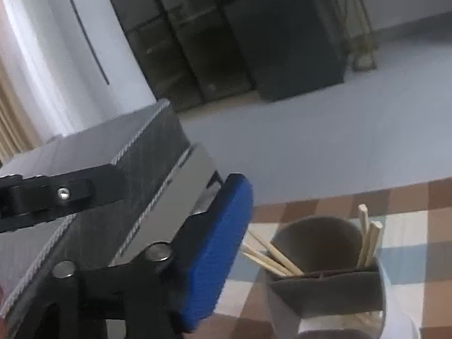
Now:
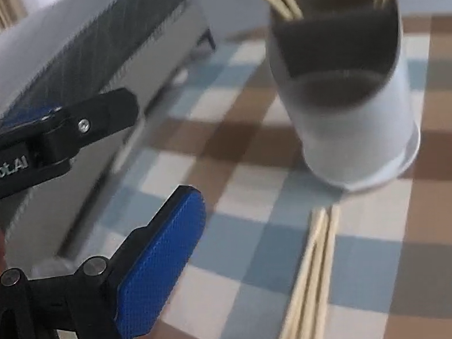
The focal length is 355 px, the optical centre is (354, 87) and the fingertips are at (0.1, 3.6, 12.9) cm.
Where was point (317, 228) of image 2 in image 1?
out of view
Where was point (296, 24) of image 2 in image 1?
[290, 281]
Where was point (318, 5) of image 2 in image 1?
[310, 251]
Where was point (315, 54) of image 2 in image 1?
[313, 303]
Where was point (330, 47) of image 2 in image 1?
[326, 295]
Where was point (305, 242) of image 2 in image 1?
out of view
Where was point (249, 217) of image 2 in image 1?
out of view
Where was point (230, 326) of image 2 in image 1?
out of view
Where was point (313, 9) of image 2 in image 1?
[304, 263]
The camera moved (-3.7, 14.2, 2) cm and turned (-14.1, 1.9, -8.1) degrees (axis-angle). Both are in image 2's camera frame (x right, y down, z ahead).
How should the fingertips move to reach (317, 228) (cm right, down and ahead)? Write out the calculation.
In image 1: out of view, so can't triangulate
Depth ≈ 28.5 cm
Right of the camera ≈ -3.1 cm
Down from the camera ≈ 12.1 cm
Offset = (right, down, depth) − fingertips = (-3.1, 12.1, 28.5) − (0.1, 3.6, 12.9) = (-3.2, 8.5, 15.6) cm
Between the fingers? no
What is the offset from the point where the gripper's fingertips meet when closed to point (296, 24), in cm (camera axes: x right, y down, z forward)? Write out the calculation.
In image 1: (290, 281)
Lens distortion: too large to triangulate
Depth ≈ 28.4 cm
Right of the camera = (x − centre x) × depth ÷ focal length = (296 − 354) × 28.4 ÷ 355 = -4.6 cm
Down from the camera = (y − centre y) × depth ÷ focal length = (24 − 87) × 28.4 ÷ 355 = -5.0 cm
Offset = (right, down, depth) − fingertips = (-4.6, -5.0, 28.4) − (0.1, 3.6, 12.9) = (-4.7, -8.6, 15.5) cm
Between the fingers? no
